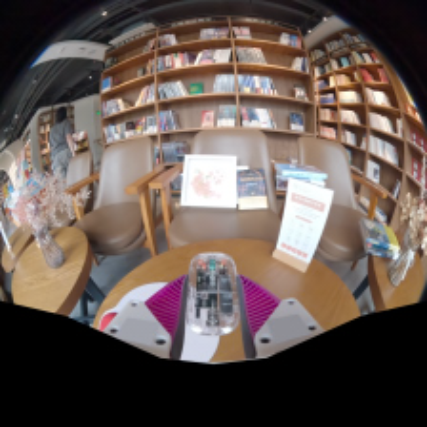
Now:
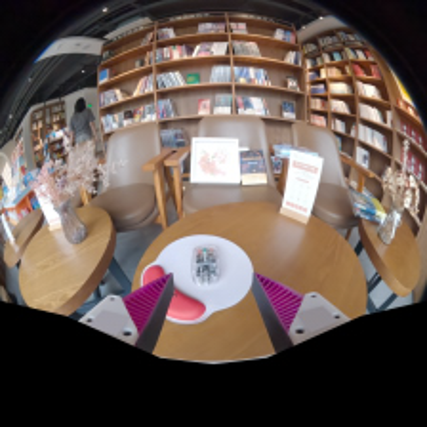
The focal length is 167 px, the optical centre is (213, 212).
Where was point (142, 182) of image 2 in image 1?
[133, 201]
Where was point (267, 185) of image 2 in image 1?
[268, 210]
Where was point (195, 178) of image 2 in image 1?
[187, 200]
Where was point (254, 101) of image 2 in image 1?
[259, 113]
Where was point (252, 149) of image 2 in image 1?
[252, 168]
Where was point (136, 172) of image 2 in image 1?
[128, 190]
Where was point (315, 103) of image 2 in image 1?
[324, 114]
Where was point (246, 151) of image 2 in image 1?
[245, 170]
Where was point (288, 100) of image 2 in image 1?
[296, 110]
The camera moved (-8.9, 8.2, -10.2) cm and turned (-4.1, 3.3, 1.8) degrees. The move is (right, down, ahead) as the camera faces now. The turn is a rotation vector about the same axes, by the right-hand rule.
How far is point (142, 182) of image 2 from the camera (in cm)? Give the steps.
Match in image 1: (133, 201)
Lens distortion: too large to triangulate
Estimated depth ≈ 108.3 cm
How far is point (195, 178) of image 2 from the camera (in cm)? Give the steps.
Match in image 1: (187, 200)
Lens distortion: small
Corrected for the turn = (187, 200) rotated by (4.1, -3.3, -1.8) degrees = (176, 189)
Parallax in x = 176 - 195 = -19 px
Pixels from centre = 176 - 213 = -37 px
Depth = (focal length × move right - pixels from centre × move ahead) / parallax = (167 × (-8.9) - (-37) × (-10.2)) / (-19) = (-1486.3 - 377.4) / (-19) = -1863.7 / (-19) = 98.1 cm
